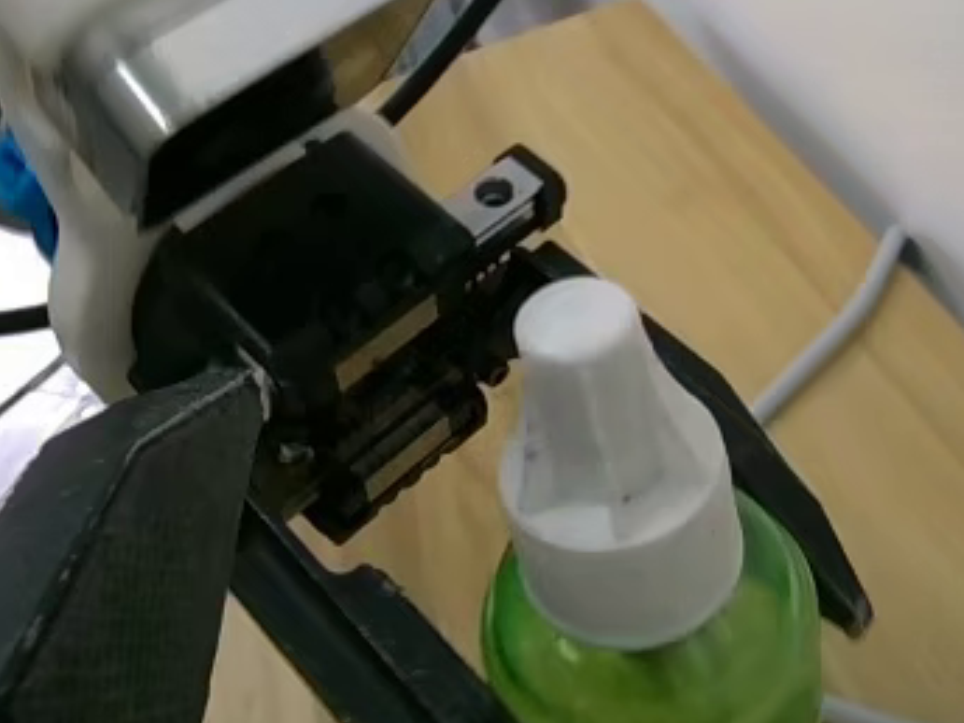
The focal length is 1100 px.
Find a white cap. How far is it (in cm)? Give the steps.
Pixel: (617, 477)
Opposite edges: (563, 281), (658, 644)
Size in the image = √((658 - 563)² + (644 - 281)²) = 375 px
Actual size ≈ 4.6 cm
Distance = focal length × actual size / size in the image = 1100 × 4.6 / 375 = 13.5 cm
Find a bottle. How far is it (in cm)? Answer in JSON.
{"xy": [648, 606], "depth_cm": 13.1}
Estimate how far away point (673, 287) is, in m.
0.428
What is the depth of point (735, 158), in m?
0.485
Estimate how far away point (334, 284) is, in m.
0.158
